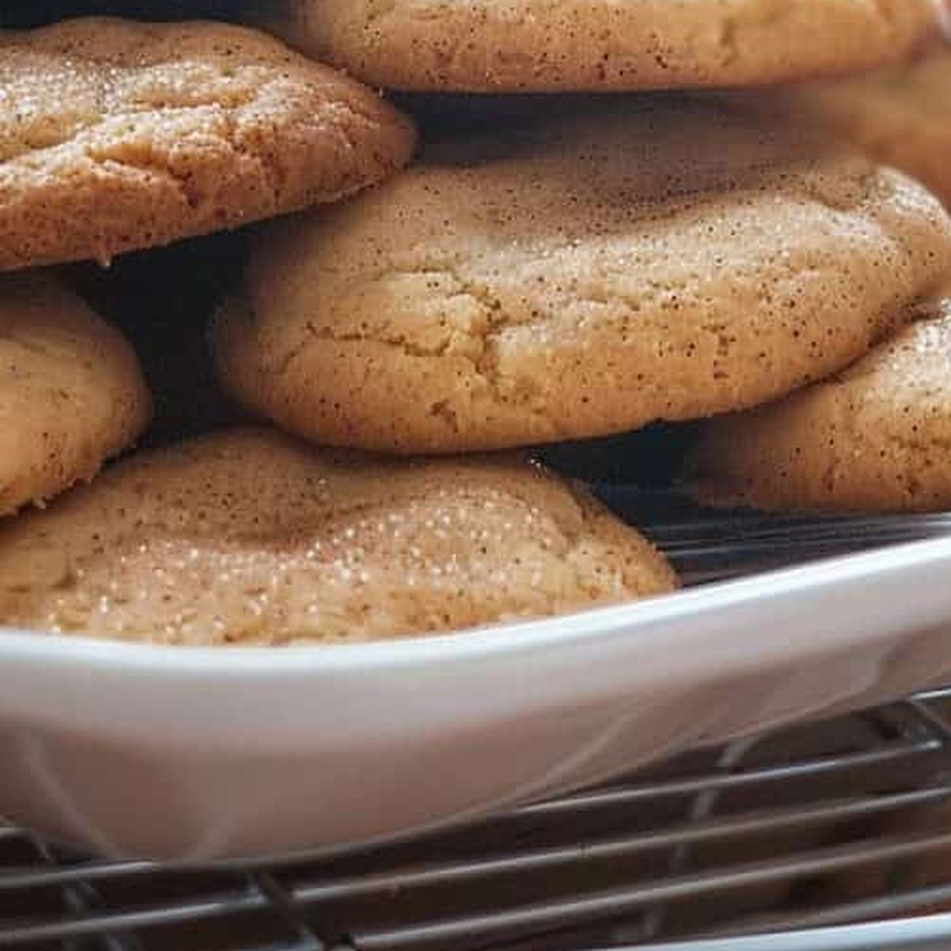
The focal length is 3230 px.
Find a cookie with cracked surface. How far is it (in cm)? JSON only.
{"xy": [576, 281], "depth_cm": 33.4}
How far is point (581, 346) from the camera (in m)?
0.325
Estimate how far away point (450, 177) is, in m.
0.351
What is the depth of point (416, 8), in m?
0.343
